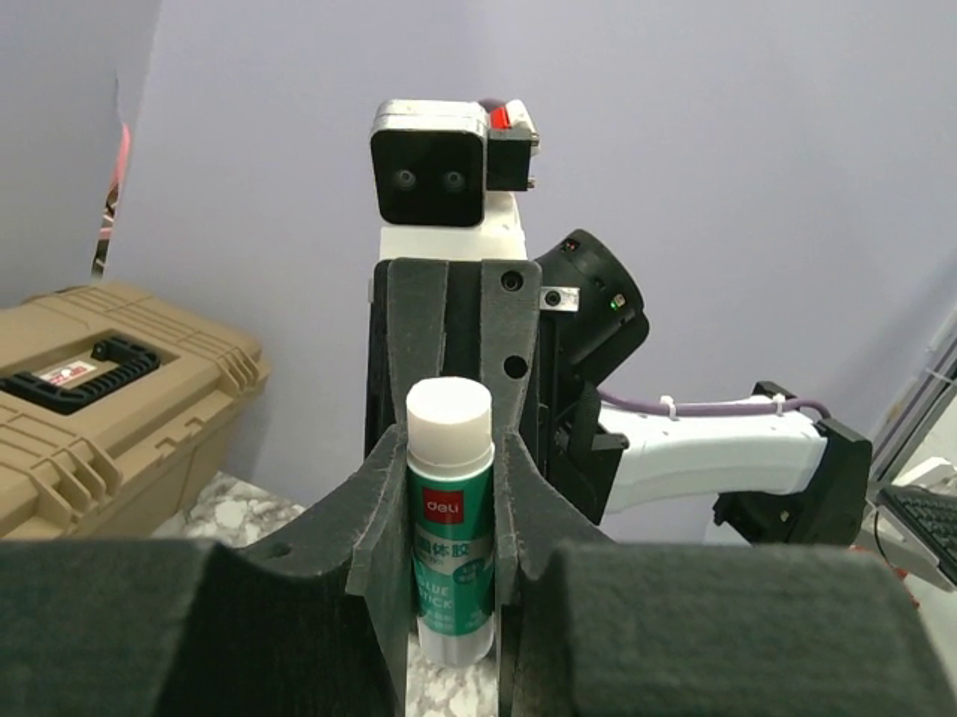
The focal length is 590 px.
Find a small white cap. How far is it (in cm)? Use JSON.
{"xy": [450, 407], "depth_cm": 11.3}
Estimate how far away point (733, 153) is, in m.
0.663
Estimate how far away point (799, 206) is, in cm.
67.4
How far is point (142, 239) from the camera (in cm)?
77.2
